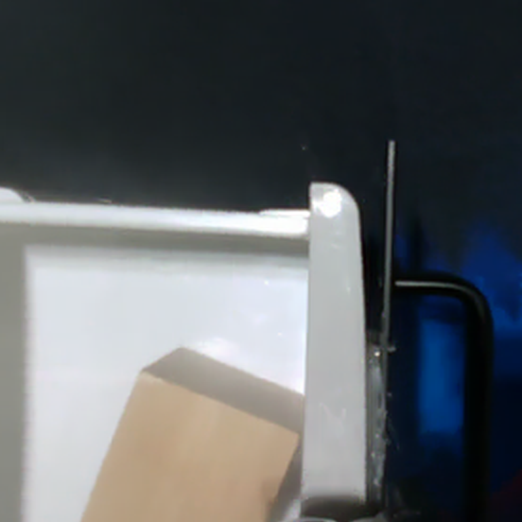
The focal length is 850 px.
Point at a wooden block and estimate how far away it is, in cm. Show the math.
Pixel: (207, 435)
Opposite edges: (114, 435), (273, 499)
Size in pixels = √((273 - 114)² + (499 - 435)²) = 171 px
Actual size ≈ 4.8 cm
Depth = focal length × actual size / size in pixels = 850 × 4.8 / 171 = 23.9 cm
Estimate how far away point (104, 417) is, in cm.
30.1
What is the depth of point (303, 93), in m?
0.378
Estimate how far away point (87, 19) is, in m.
0.381
